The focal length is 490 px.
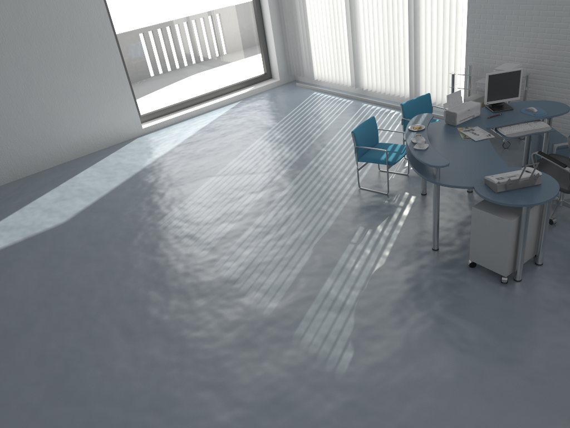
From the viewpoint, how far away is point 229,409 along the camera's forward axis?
3.39 m

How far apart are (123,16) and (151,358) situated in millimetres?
6238

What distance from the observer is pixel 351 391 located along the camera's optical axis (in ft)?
11.0

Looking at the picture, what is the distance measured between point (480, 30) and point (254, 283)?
4.39 meters

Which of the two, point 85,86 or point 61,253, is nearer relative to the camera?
point 61,253

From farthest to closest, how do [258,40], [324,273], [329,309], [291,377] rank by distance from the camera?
[258,40]
[324,273]
[329,309]
[291,377]

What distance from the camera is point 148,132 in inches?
339

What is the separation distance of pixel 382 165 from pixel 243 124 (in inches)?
116

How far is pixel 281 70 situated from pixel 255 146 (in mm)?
3157

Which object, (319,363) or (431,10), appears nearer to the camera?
(319,363)

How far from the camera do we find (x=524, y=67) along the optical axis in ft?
19.6

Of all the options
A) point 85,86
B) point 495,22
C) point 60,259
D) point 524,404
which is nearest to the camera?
point 524,404

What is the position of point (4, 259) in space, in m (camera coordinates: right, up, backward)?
(-3.17, -0.51, -5.58)

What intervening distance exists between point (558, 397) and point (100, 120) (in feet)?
24.2

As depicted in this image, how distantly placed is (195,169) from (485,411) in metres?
4.99

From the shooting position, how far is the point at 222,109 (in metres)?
9.17

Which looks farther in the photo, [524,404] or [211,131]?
[211,131]

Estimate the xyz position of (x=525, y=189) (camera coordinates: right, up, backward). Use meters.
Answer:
(1.87, 0.19, -3.84)

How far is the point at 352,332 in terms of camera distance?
384 cm

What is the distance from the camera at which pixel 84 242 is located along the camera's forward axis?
18.5ft

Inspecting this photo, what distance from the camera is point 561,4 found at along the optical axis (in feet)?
17.6

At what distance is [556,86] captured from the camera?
5771mm

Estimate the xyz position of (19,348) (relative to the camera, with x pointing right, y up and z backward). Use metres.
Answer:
(-2.28, -1.15, -4.24)
